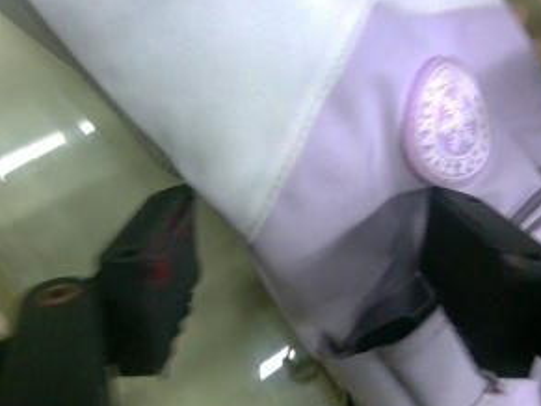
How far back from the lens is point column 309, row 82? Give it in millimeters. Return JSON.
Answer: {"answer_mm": 82}
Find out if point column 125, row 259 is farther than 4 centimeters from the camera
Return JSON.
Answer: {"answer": true}
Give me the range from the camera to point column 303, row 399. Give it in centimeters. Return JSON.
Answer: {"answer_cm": 14.3}
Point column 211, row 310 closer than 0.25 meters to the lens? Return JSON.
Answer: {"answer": true}
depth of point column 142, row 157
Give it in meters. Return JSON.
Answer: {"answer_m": 0.140}
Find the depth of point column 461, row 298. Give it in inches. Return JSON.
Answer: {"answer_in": 2.9}
